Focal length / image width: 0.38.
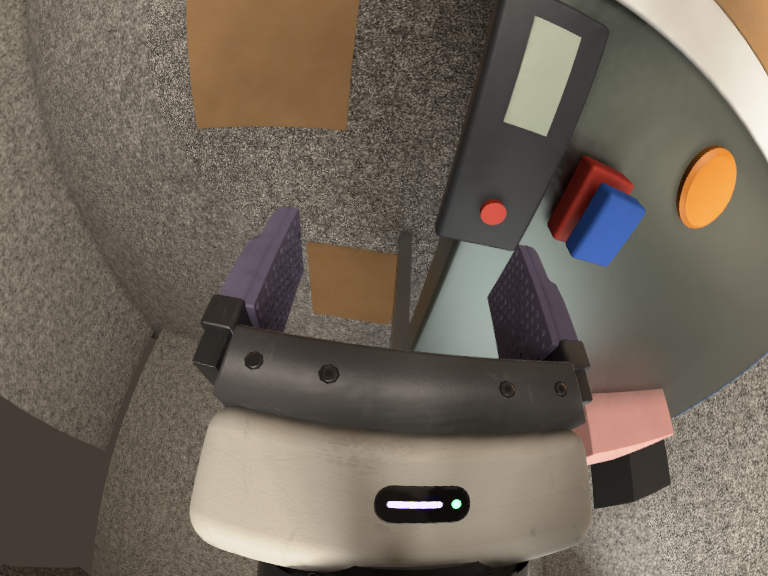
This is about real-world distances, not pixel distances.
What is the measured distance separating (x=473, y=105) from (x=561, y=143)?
54 mm

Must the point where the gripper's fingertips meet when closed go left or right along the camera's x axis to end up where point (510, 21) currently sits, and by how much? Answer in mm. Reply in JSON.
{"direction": "right", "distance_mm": 47}

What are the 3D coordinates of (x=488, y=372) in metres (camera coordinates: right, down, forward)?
(0.026, 0.021, 0.067)

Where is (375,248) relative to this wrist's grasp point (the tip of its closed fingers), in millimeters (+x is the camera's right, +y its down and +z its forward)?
(-47, -158, 1134)

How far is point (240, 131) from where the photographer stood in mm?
870

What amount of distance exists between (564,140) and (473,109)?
5.4cm

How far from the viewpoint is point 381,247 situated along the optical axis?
125.7 cm

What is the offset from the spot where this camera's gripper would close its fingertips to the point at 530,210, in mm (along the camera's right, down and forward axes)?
(81, -34, 30)

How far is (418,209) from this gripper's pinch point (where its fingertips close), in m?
1.012

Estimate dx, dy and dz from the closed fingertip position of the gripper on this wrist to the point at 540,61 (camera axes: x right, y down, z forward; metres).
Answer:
(0.064, -0.092, -0.037)

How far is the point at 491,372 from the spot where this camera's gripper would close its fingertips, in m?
0.074

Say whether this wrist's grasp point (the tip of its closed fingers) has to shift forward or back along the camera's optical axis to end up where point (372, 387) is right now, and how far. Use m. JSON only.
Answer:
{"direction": "back", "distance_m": 0.069}

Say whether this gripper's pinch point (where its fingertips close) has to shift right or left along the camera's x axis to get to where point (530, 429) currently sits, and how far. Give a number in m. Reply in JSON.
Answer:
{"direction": "right", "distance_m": 0.026}

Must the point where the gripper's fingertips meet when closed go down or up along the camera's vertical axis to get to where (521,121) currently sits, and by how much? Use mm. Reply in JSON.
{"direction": "up", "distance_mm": 70}

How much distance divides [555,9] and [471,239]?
0.148 meters

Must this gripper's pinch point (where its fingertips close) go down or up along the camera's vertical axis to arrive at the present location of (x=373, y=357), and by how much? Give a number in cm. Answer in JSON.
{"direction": "down", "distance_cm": 3.0}

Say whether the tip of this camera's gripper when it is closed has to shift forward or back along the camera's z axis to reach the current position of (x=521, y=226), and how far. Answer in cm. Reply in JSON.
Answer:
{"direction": "forward", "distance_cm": 4.0}

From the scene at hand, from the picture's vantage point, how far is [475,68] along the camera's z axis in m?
0.668

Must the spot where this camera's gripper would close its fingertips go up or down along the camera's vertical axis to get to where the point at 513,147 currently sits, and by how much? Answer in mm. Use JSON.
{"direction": "up", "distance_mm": 61}

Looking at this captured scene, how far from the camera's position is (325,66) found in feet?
2.283
